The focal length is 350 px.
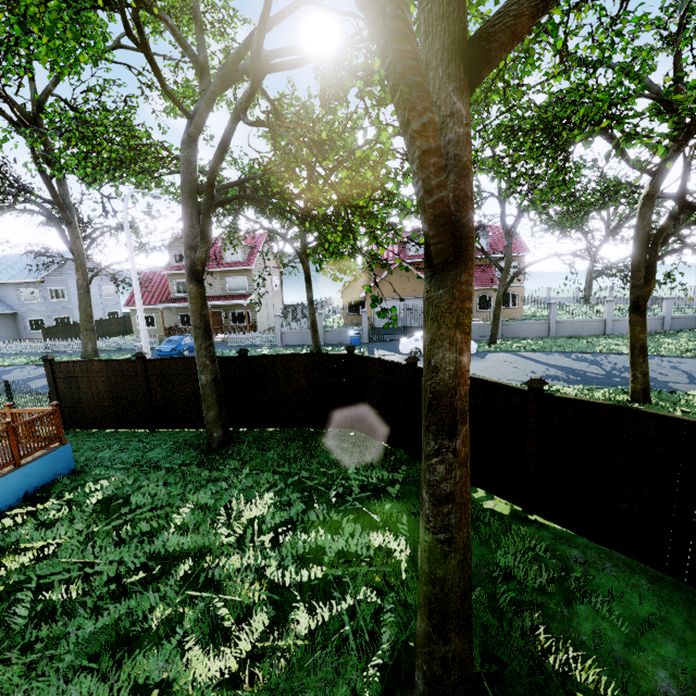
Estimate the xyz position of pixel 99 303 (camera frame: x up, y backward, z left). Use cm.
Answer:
(528, -4172, 2979)

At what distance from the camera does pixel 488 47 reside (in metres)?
2.65

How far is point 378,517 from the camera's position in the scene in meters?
6.38

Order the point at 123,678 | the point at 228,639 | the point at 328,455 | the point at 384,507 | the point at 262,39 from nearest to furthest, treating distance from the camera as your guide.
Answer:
the point at 123,678 < the point at 228,639 < the point at 262,39 < the point at 384,507 < the point at 328,455

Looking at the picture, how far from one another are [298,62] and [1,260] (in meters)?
51.0

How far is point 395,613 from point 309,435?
5.90 metres

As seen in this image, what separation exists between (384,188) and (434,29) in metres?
3.77

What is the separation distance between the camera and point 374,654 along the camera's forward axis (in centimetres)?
440

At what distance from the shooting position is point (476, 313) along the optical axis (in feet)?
108

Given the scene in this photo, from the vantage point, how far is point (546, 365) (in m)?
17.5

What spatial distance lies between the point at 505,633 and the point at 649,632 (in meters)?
1.69

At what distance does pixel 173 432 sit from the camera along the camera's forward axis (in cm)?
1128

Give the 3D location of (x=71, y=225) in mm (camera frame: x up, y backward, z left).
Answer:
(8432, -23984, 19075)

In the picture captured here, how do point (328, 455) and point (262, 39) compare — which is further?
point (328, 455)

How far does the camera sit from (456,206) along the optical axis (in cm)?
290

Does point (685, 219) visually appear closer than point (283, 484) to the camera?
No

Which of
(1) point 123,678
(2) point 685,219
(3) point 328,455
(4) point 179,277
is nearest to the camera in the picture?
(1) point 123,678

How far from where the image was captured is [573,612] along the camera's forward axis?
4.65 metres

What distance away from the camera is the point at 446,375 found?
3.04 meters

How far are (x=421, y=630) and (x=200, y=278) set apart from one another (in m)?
8.78

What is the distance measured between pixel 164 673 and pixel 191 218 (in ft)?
29.1

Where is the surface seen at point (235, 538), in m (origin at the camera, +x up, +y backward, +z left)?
(-3.33, -6.07, 1.96)

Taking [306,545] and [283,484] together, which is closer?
[306,545]
